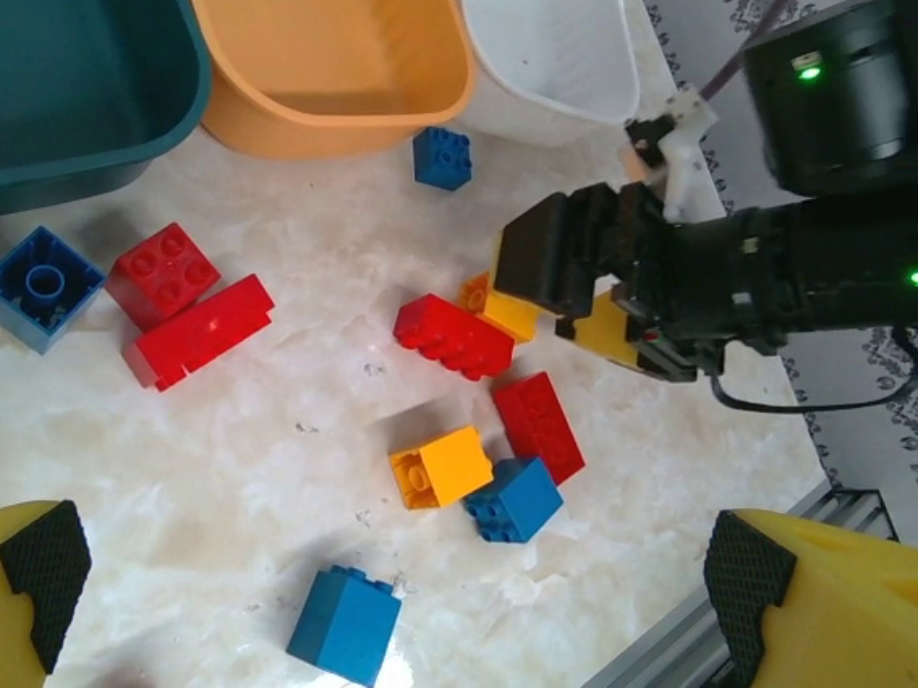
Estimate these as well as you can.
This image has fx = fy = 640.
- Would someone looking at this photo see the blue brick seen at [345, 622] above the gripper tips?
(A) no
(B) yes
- A
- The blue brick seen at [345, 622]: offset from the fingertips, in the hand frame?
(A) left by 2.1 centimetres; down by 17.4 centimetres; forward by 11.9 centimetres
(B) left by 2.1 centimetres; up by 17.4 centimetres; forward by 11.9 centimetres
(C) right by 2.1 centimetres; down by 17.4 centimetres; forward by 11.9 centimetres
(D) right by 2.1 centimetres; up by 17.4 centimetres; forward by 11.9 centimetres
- A
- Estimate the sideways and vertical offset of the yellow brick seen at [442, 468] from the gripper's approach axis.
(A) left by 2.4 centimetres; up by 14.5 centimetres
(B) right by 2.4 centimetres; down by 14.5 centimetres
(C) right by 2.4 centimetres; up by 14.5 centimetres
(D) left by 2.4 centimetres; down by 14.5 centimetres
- B
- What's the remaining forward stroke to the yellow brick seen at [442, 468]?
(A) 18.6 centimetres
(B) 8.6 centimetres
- A
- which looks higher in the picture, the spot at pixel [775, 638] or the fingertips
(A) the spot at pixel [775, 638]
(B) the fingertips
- B
